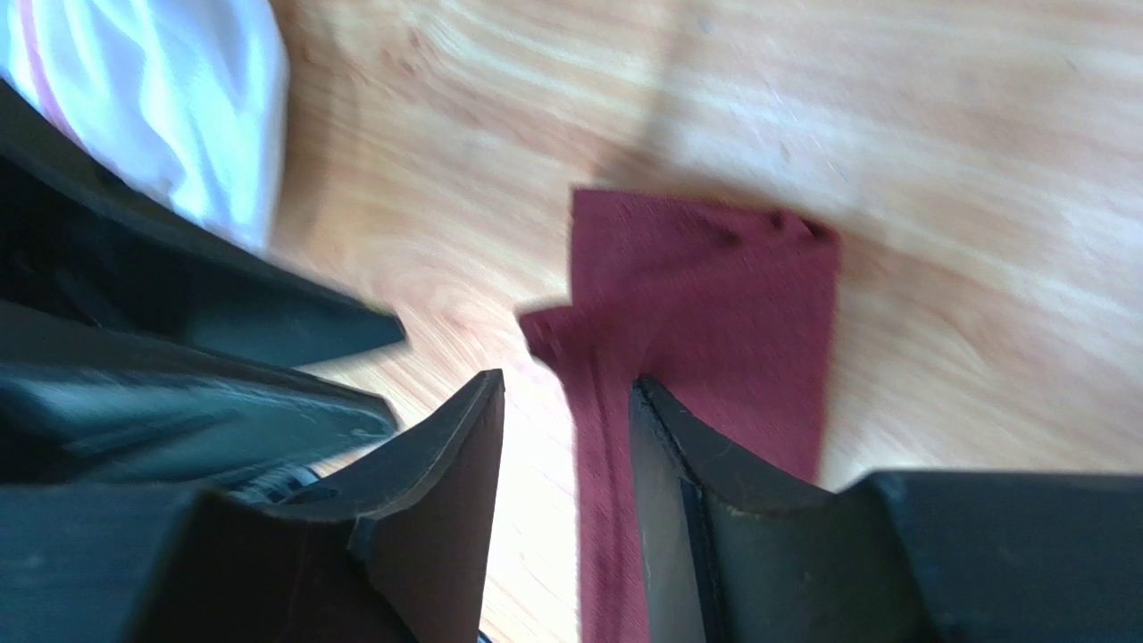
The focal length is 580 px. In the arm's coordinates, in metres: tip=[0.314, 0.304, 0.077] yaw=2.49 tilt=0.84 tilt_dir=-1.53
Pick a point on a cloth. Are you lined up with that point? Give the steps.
Cloth: at (700, 311)
Going straight down, the gripper lands at: (631, 349)
Gap right in the picture ≈ 0.020 m
Gap up in the picture ≈ 0.014 m
Picture right, in the arm's axes = (cos(yaw), sin(yaw)) = (cos(2.49), sin(2.49)) = (-0.795, 0.606)
Picture up, in the arm's axes = (-sin(yaw), cos(yaw)) = (-0.606, -0.795)
Move = gap right · picture right + gap up · picture up = 0.020 · (-0.795, 0.606) + 0.014 · (-0.606, -0.795) = (-0.024, 0.001) m
Target = tip + move = (0.314, 0.304) + (-0.024, 0.001) = (0.290, 0.305) m
Length of the move = √((-0.024)² + 0.001²) = 0.024 m
Lined up (within 0.02 m)? 0.024 ≥ 0.02, so no
